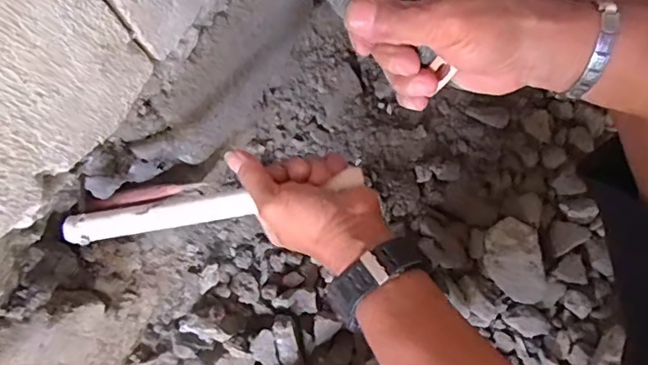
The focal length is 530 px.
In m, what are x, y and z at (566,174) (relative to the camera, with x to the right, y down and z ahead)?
(0.326, -0.010, 0.717)

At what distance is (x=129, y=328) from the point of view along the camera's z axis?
0.61m

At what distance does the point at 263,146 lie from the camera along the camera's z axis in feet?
2.25

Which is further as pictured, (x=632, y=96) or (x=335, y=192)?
(x=335, y=192)

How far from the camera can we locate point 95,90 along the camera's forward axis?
1.160 ft

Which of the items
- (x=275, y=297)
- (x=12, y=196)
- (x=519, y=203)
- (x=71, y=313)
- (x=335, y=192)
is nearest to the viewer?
(x=12, y=196)

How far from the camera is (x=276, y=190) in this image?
1.259 feet

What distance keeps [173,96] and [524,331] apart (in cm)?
54.1

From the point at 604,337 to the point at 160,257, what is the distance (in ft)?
1.81

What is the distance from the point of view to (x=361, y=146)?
733 mm

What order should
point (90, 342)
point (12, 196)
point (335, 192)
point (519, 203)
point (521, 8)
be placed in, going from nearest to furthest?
point (521, 8)
point (12, 196)
point (335, 192)
point (90, 342)
point (519, 203)

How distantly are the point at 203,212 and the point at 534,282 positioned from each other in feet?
1.50

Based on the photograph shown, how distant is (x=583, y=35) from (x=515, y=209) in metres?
0.47

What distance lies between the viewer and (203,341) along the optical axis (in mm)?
629

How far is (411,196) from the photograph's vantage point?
72.2 centimetres

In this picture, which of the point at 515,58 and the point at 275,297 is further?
the point at 275,297

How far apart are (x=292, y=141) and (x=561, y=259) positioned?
0.39 metres

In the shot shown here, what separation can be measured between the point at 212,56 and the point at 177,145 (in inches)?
3.87

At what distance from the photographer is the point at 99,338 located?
56.7 cm

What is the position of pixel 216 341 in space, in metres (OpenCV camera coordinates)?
(-0.127, 0.187, 0.628)

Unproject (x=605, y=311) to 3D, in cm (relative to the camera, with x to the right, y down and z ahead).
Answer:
(36.6, 16.8, 69.4)

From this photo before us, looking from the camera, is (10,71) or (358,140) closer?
(10,71)

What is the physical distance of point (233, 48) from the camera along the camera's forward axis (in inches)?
19.42
